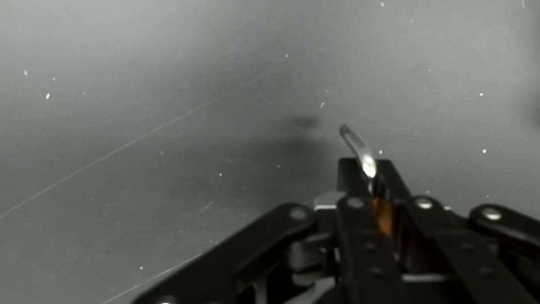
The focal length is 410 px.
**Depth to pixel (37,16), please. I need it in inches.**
7.2 inches

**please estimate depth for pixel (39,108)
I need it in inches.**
7.7 inches

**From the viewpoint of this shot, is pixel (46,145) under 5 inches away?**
nope

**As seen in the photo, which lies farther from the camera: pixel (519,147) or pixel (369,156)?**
pixel (519,147)

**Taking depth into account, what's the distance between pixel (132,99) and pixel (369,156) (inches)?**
4.4 inches

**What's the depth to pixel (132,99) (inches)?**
7.7 inches

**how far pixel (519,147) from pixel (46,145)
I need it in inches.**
9.5 inches

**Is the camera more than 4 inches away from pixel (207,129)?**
yep

